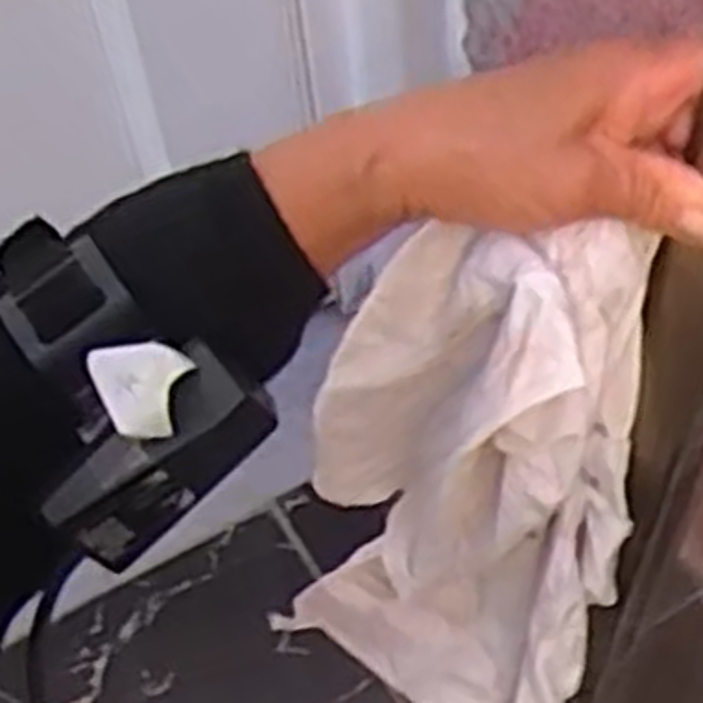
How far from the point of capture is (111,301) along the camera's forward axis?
14.97 inches

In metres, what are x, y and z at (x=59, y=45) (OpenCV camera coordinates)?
(-0.204, -0.215, 0.909)

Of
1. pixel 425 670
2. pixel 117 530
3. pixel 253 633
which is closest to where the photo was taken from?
pixel 117 530

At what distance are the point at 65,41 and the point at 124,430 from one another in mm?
606

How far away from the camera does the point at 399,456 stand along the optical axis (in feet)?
1.743

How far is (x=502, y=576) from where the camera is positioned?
1.755 feet

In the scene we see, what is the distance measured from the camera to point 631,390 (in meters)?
0.452

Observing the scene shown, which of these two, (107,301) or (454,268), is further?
(454,268)

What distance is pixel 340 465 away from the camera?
21.04 inches

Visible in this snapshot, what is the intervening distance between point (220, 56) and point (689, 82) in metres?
0.593

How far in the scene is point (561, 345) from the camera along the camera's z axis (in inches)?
14.94

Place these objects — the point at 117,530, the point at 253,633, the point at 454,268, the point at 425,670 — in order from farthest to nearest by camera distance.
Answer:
1. the point at 253,633
2. the point at 425,670
3. the point at 454,268
4. the point at 117,530

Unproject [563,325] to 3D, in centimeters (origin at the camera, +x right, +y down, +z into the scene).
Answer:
(6.5, -0.8, 38.1)

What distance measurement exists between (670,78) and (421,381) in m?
0.158

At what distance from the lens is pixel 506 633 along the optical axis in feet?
1.793

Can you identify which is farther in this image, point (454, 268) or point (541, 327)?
point (454, 268)

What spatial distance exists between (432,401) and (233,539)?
35.9 cm

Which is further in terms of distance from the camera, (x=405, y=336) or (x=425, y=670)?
(x=425, y=670)

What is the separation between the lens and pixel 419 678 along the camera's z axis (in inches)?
22.20

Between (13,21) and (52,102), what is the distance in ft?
0.338

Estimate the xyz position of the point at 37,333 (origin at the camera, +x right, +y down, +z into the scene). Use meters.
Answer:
(-0.093, -0.005, 0.384)

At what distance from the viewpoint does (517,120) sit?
371 mm

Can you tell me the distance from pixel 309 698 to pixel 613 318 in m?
0.397
